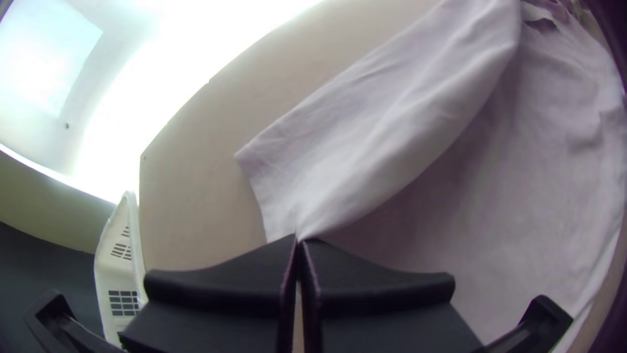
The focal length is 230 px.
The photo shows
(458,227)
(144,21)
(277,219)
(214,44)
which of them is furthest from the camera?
(214,44)

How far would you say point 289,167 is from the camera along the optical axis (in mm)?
200

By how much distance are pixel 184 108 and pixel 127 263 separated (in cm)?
49.9

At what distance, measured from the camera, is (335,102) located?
19.2 centimetres

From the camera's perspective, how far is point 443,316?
0.035 meters

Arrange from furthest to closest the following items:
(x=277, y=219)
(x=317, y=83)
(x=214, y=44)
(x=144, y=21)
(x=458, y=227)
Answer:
(x=214, y=44), (x=144, y=21), (x=317, y=83), (x=277, y=219), (x=458, y=227)

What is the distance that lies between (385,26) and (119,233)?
65.4 cm

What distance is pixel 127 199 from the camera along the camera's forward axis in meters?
0.342

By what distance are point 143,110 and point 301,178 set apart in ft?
1.656

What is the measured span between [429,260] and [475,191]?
2.44 inches

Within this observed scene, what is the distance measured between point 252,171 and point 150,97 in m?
0.430

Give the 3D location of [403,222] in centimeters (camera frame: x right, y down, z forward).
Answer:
(7.6, 3.0, 14.8)

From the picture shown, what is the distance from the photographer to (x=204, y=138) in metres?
0.288

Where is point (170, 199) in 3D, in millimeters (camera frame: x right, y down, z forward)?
(-180, 26, 283)

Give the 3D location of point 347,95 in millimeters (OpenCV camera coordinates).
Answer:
(44, -77, 188)

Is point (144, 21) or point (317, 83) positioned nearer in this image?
point (317, 83)

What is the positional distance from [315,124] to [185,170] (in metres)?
0.195

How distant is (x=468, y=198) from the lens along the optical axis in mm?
130

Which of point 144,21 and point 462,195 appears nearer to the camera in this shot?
point 462,195

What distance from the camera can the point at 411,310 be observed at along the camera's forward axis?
0.039 metres

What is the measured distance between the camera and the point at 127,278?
500 millimetres

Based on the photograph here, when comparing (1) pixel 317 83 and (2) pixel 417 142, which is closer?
(2) pixel 417 142

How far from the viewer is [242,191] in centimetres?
22.4
